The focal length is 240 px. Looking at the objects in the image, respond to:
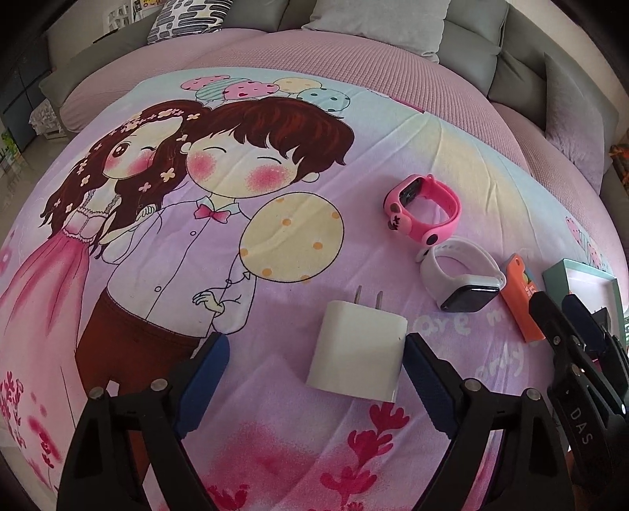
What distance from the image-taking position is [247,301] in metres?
0.127

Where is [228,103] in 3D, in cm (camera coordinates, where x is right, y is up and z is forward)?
(-8.7, 17.3, 19.4)

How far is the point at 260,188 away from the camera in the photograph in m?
0.156

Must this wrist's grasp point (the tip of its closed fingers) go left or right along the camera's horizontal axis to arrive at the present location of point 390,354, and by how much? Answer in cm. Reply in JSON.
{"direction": "right", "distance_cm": 3.6}

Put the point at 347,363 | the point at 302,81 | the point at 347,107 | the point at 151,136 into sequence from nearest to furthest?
the point at 347,363 < the point at 151,136 < the point at 347,107 < the point at 302,81

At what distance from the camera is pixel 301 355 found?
118 millimetres

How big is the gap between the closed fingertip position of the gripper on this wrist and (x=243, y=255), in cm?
6.1

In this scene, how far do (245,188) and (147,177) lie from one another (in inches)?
3.50

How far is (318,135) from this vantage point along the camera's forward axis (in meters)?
0.183

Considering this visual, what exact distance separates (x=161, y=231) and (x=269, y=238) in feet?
0.250

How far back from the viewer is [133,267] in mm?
125

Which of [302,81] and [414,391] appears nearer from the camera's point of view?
[414,391]

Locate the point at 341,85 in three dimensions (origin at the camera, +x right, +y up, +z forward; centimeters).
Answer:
(3.6, 23.9, 24.2)

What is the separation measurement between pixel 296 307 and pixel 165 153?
170 millimetres

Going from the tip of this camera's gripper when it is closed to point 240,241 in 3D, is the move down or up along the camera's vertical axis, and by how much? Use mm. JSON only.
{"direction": "up", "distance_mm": 52}

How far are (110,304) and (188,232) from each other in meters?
0.072

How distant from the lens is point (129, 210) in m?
0.139

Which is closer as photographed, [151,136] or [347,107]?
[151,136]

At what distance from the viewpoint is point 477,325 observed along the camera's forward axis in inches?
5.36

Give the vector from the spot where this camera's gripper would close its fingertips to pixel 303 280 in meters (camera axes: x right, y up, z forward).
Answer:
(-0.005, 0.029, 0.006)

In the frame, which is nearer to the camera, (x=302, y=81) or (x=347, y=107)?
(x=347, y=107)

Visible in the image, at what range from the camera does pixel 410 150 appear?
0.634 feet

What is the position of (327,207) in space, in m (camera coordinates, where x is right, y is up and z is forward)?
(0.009, 0.042, 0.156)

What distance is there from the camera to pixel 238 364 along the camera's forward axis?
0.368ft

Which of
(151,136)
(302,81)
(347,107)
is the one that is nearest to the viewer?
(151,136)

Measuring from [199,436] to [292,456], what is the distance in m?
0.049

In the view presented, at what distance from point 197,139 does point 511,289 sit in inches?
10.92
